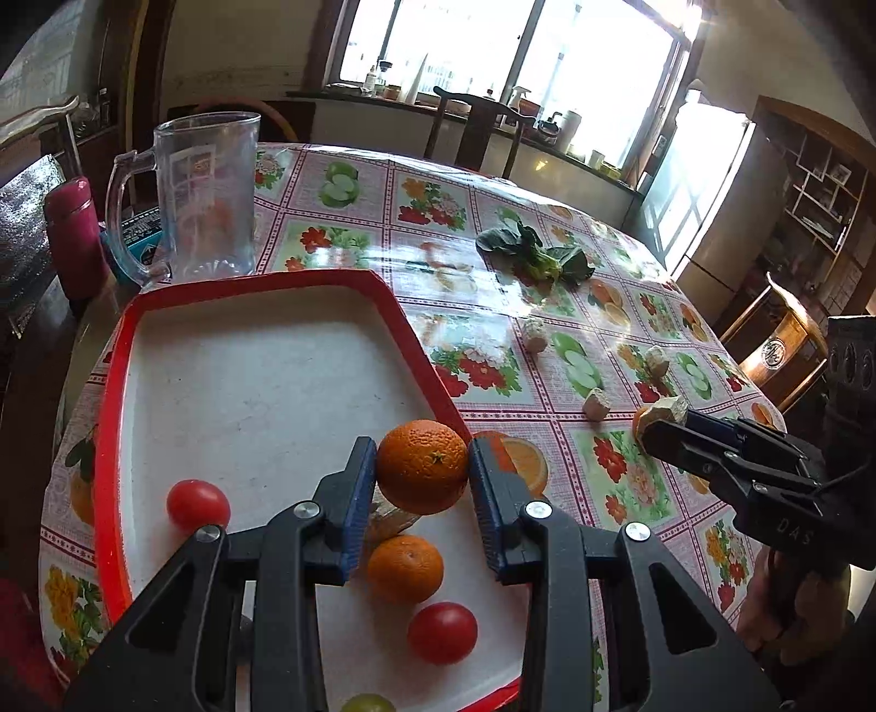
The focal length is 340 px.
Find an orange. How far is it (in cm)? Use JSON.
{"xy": [421, 466], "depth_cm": 11.0}
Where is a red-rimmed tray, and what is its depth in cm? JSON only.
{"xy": [263, 282], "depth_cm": 23.6}
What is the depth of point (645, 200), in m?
1.433
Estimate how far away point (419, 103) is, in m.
1.264
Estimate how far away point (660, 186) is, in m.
1.308
